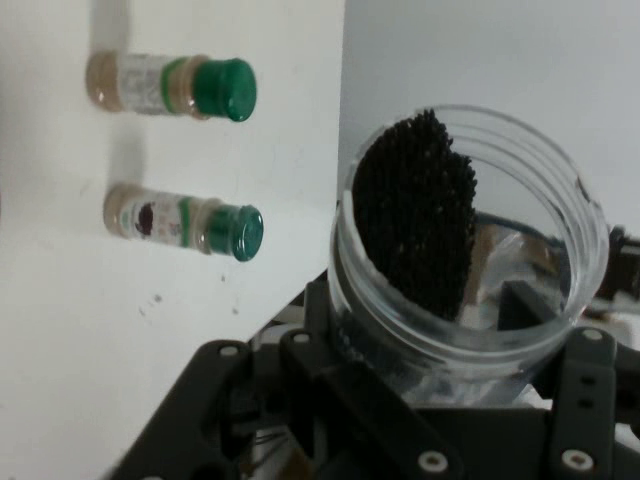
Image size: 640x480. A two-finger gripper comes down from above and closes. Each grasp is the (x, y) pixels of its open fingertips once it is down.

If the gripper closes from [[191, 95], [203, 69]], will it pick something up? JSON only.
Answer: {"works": false, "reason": "too_narrow"}

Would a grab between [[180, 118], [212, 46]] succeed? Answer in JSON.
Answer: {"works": true}

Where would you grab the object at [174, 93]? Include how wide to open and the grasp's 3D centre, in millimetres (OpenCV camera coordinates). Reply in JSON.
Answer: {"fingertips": [[200, 137], [201, 36]], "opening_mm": 59, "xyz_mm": [-73, -92, 368]}

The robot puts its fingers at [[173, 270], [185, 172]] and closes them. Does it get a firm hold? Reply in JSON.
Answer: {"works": false, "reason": "misses"}

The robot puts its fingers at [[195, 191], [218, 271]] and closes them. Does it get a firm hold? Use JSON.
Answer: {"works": true}

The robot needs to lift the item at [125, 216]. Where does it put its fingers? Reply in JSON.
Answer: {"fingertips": [[203, 271], [217, 181]]}

